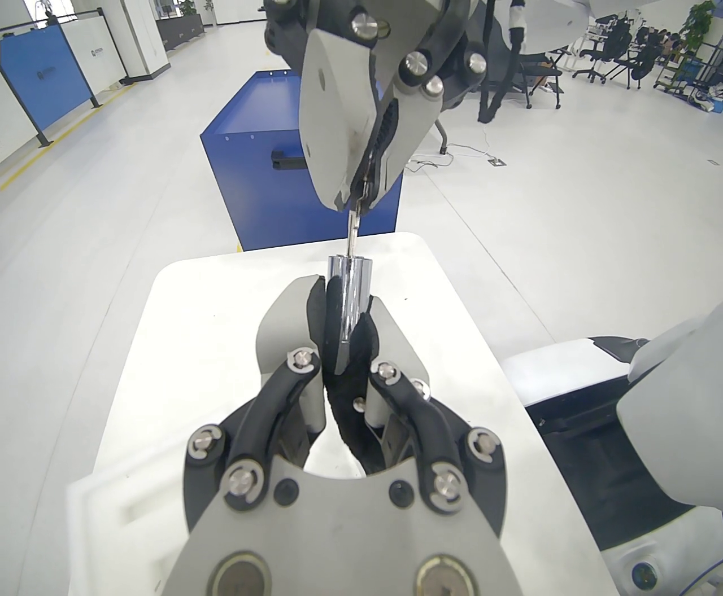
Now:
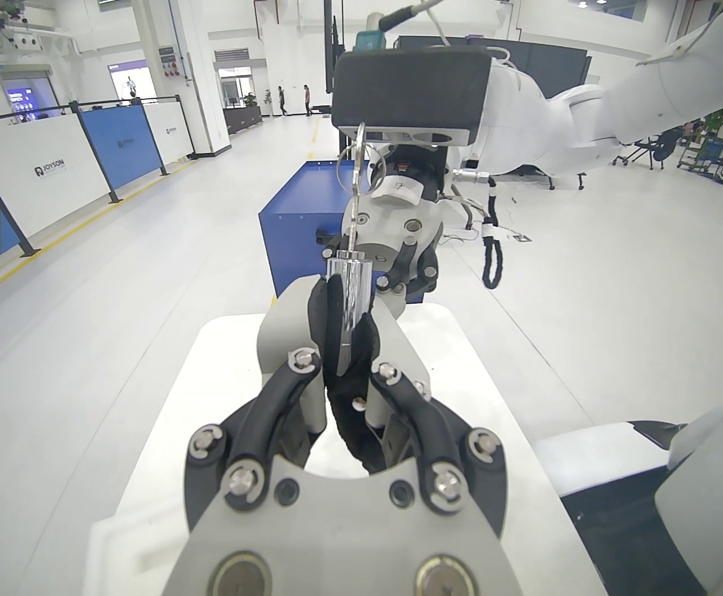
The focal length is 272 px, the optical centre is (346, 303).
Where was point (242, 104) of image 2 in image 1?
[178, 12]
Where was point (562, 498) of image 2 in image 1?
[527, 407]
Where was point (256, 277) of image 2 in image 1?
[217, 218]
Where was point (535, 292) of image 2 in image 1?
[507, 219]
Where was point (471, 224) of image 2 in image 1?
[445, 148]
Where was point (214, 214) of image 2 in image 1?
[159, 149]
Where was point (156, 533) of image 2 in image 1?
[135, 485]
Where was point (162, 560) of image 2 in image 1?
[146, 509]
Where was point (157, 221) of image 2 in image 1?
[96, 162]
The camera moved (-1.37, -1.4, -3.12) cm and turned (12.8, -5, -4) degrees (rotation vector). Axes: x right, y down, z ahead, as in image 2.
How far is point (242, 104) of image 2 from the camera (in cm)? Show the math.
In image 1: (178, 12)
Lens distortion: too large to triangulate
Estimated depth ~ 584.8 cm
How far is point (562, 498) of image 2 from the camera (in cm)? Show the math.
In image 1: (527, 407)
Lens distortion: too large to triangulate
Estimated depth ~ 54.8 cm
